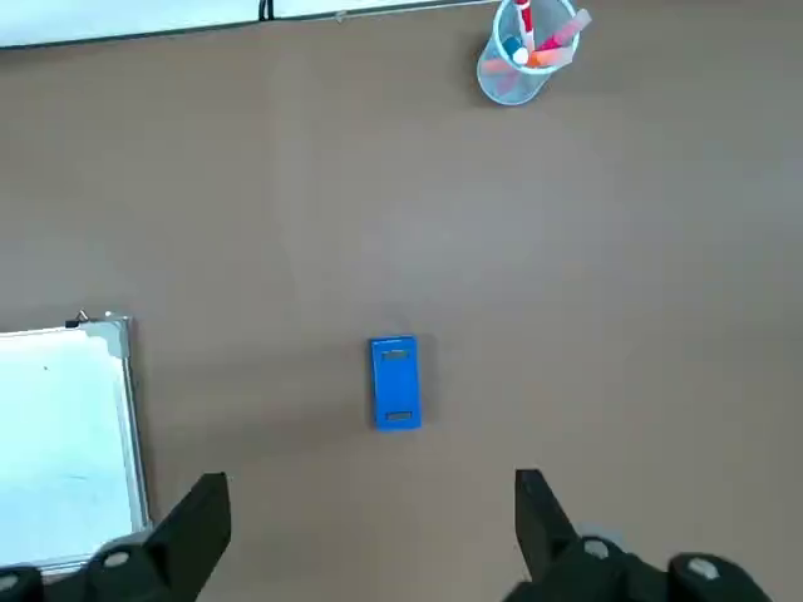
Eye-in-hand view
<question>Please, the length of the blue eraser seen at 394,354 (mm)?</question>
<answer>110 mm.</answer>
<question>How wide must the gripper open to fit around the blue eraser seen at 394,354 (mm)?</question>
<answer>52 mm.</answer>
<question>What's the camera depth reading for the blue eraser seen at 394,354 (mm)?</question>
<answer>561 mm.</answer>
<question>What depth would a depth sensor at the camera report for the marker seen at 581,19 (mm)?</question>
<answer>480 mm.</answer>
